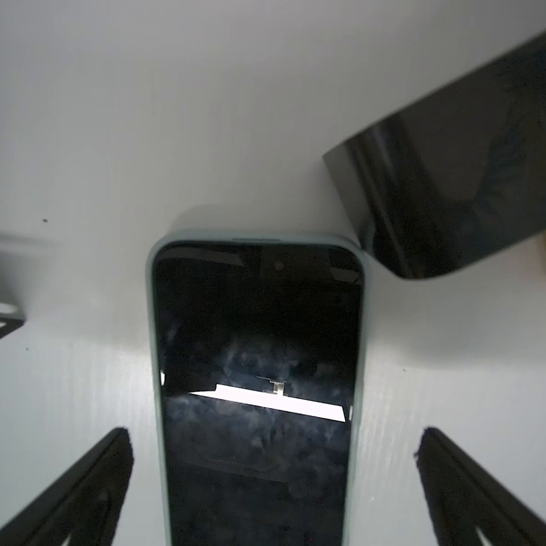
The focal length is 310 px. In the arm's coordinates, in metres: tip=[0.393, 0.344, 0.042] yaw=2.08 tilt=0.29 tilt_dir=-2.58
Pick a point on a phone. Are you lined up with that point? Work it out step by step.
Phone: pixel (259, 360)
Spot straight below the gripper: (275, 412)
Gap right in the image ≈ -0.005 m
Gap up in the image ≈ 0.019 m
Image right, in the arm's axes = (cos(yaw), sin(yaw)) = (cos(2.08), sin(2.08)) = (-0.487, 0.873)
Image up, in the arm's axes = (-sin(yaw), cos(yaw)) = (-0.873, -0.487)
Move = gap right * image right + gap up * image up = -0.005 * (-0.487, 0.873) + 0.019 * (-0.873, -0.487) = (-0.014, -0.014) m
Goal = tip + move = (0.393, 0.344) + (-0.014, -0.014) = (0.379, 0.330) m
Distance to move = sqrt((-0.014)^2 + (-0.014)^2) = 0.01980 m
Lined up (within 0.02 m)? 0.01980 < 0.02, so yes
